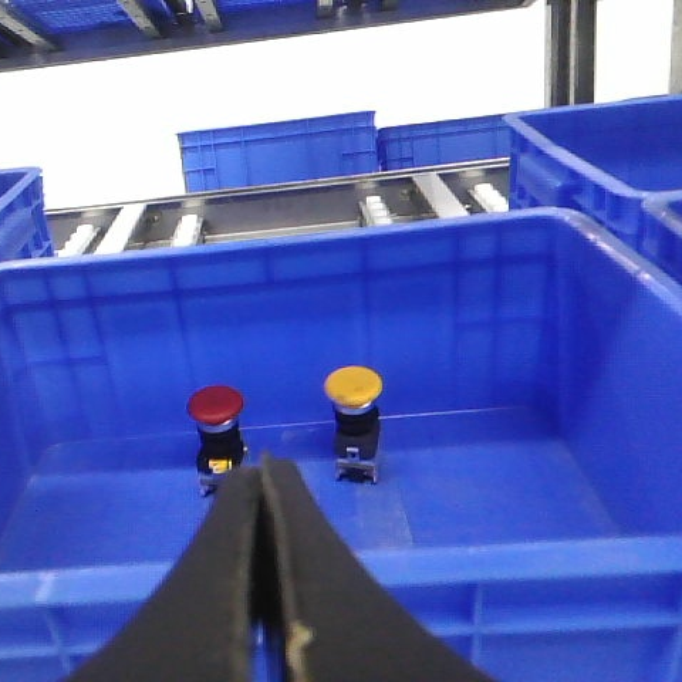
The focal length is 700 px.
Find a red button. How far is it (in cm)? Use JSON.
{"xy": [215, 405], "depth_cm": 47.7}
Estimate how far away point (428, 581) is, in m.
0.216
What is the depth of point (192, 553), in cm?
8.5
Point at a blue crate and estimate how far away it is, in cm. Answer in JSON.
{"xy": [328, 145], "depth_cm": 151.4}
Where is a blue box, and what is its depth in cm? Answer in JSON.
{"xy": [439, 142], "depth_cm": 182.1}
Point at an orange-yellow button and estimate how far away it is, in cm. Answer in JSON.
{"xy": [354, 387], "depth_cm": 47.2}
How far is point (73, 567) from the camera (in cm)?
45.9
